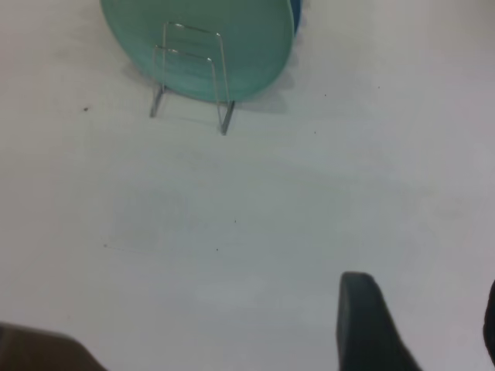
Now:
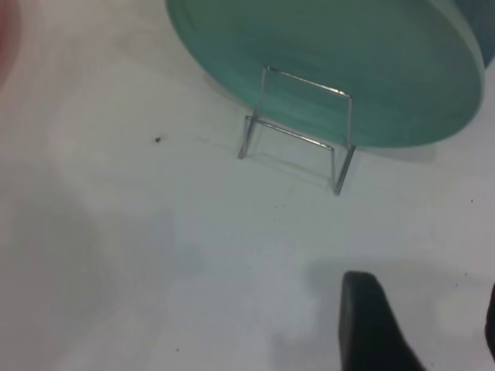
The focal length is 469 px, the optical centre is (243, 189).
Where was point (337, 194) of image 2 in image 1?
[224, 133]
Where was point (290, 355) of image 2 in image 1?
[198, 238]
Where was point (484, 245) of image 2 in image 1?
[326, 156]
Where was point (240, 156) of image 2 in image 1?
[151, 115]
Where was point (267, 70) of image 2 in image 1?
[168, 48]
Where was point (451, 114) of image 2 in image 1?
[283, 48]
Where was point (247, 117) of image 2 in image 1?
[155, 88]
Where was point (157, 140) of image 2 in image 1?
[85, 109]
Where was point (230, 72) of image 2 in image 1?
[141, 52]
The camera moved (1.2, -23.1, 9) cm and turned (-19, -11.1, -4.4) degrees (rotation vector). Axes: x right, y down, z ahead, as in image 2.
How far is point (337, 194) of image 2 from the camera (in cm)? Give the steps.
In image 1: (224, 133)
Lens distortion: small
With the camera's turn undone = (224, 133) rotated by (19, 11.1, 4.4) degrees = (330, -38)
Parallax in y = -38 - 194 = -232 px
Pixels from centre = -38 - 189 = -227 px
Depth = (focal length * move down - pixels from centre * move ahead) / parallax = (469 * (-23.1) - (-227) * 9) / (-232) = (-10833.9 - (-2043)) / (-232) = -8790.9 / (-232) = 37.9 cm
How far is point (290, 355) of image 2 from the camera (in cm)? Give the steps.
In image 1: (198, 238)
Lens distortion: small
With the camera's turn undone = (198, 238) rotated by (19, 11.1, 4.4) degrees = (292, 80)
Parallax in y = 80 - 355 = -275 px
Pixels from centre = 80 - 189 = -109 px
Depth = (focal length * move down - pixels from centre * move ahead) / parallax = (469 * (-23.1) - (-109) * 9) / (-275) = (-10833.9 - (-981)) / (-275) = -9852.9 / (-275) = 35.8 cm
